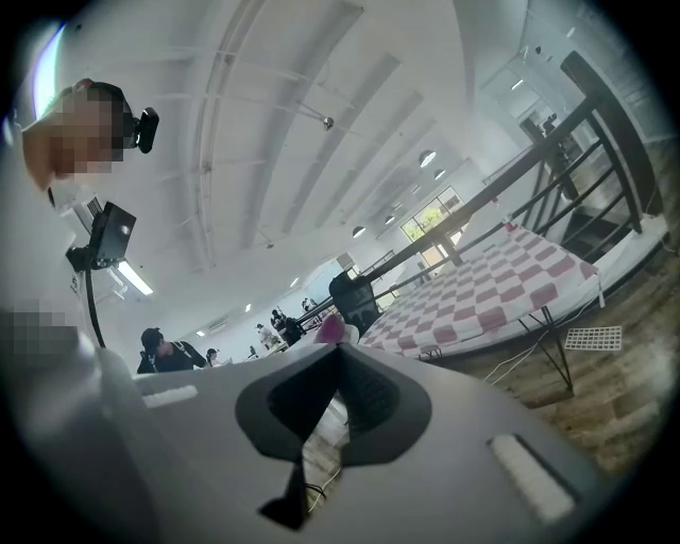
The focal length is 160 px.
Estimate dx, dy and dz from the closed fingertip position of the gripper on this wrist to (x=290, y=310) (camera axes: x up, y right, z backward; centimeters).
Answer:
(-143.6, -176.4, -533.1)

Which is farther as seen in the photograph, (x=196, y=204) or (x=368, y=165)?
(x=368, y=165)

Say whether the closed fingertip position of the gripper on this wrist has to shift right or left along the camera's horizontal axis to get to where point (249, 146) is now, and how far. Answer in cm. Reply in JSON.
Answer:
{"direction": "left", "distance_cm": 159.5}

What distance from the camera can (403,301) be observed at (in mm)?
1148

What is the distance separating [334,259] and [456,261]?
559.0 centimetres

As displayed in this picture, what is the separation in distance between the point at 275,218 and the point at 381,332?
4418 mm

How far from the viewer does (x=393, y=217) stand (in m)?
6.990

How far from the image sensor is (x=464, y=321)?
48.4 centimetres

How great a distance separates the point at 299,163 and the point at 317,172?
649 millimetres

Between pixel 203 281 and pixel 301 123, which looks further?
pixel 203 281

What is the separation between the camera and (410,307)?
0.956 m

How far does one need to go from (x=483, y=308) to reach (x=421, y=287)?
2.286 feet

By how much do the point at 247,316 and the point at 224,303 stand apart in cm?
99.3

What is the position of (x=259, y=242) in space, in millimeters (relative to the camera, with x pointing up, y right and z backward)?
(819, -2570, -4761)

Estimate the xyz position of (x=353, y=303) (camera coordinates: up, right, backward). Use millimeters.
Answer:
(-347, 124, -1578)

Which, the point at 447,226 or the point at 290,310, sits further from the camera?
the point at 290,310

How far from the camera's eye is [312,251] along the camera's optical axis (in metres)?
6.086

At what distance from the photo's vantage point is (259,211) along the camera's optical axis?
11.792ft

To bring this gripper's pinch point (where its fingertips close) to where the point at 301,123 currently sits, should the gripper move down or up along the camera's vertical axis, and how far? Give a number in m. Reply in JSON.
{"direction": "up", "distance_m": 2.762}

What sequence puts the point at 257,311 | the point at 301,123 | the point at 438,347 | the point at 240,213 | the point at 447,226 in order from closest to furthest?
the point at 438,347, the point at 447,226, the point at 301,123, the point at 240,213, the point at 257,311

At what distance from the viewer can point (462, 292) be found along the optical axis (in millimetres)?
650

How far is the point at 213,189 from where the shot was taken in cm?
233.2

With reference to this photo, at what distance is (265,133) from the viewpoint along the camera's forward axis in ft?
7.123

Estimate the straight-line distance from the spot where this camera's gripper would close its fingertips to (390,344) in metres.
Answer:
0.758

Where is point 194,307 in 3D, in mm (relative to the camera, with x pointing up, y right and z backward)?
(-1142, -4261, -3684)

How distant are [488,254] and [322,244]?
19.173ft

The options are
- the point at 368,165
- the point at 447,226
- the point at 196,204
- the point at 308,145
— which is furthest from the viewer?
the point at 368,165
